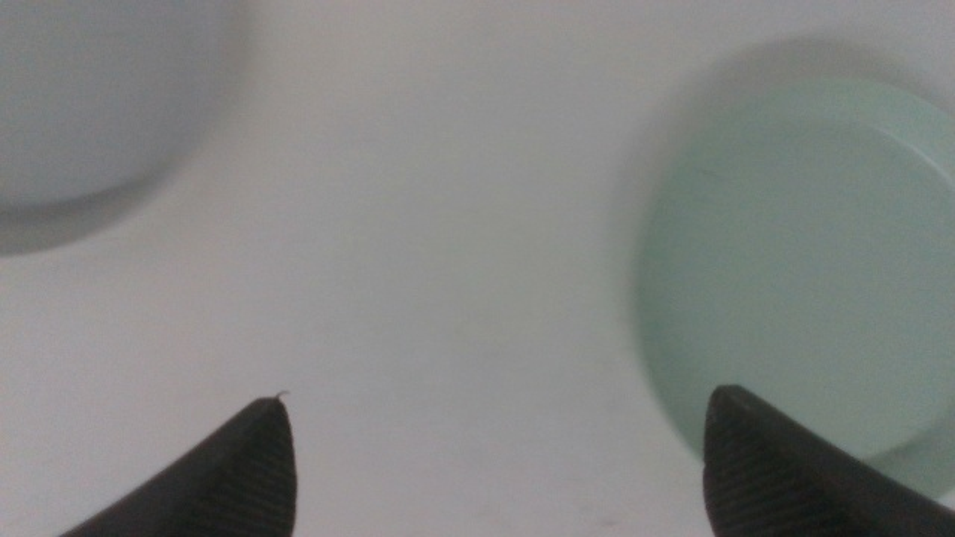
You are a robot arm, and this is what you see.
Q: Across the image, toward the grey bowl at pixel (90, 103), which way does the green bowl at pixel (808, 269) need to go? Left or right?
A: left
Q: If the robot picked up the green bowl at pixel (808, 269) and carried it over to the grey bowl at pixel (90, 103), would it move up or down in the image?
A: up
